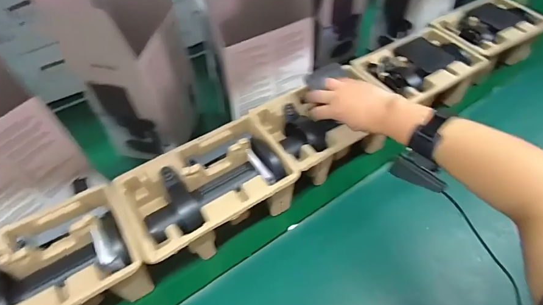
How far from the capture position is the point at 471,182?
0.363 m

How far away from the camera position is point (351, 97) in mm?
478

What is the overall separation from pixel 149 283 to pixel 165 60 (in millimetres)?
331

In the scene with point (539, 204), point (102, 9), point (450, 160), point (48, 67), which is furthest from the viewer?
point (48, 67)

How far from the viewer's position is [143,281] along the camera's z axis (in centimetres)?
47.4

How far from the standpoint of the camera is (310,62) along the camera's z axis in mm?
583

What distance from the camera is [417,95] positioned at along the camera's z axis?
0.584m

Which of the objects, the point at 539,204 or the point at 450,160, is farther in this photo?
the point at 450,160

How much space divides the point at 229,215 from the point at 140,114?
22.2 cm

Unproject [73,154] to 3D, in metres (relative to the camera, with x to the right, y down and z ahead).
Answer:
(-0.278, 0.003, 0.505)

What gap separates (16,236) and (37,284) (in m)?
0.067

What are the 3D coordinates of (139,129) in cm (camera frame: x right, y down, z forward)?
(-22.1, -3.8, 59.6)

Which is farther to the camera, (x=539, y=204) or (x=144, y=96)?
(x=144, y=96)

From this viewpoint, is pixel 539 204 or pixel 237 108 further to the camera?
pixel 237 108

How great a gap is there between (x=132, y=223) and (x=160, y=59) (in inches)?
9.65

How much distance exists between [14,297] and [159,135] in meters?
0.283

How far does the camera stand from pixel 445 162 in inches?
15.12

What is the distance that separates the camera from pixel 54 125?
461 mm

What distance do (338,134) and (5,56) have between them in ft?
2.033

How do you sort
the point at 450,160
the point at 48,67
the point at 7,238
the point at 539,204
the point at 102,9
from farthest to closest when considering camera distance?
1. the point at 48,67
2. the point at 102,9
3. the point at 7,238
4. the point at 450,160
5. the point at 539,204

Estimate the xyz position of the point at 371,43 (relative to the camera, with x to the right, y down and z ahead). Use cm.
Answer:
(24.2, -26.2, 81.6)

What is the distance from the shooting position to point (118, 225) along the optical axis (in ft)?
1.509

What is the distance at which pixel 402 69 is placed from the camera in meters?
0.645
